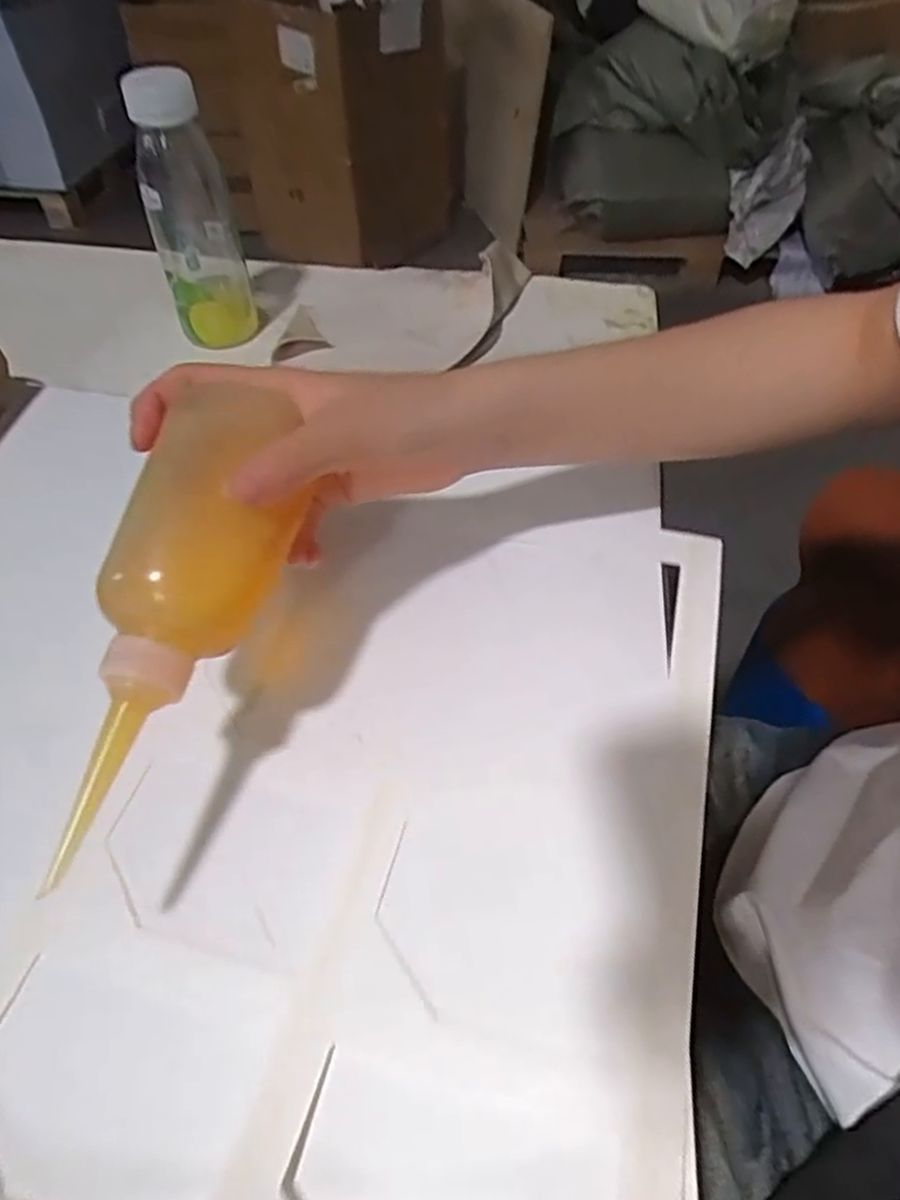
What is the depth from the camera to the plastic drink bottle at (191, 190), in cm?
49.7
